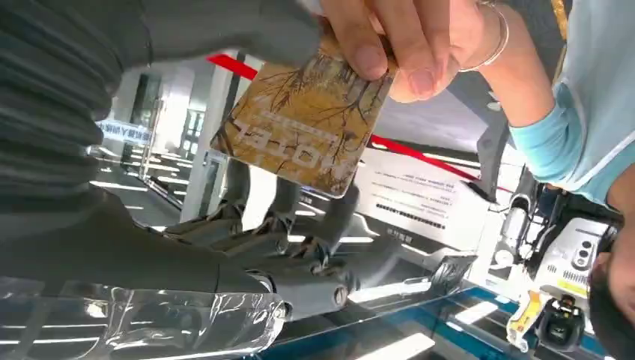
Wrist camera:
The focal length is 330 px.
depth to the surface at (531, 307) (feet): 5
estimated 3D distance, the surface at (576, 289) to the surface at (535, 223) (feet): 1
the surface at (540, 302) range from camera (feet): 5
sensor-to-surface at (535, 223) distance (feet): 5
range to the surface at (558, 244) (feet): 5
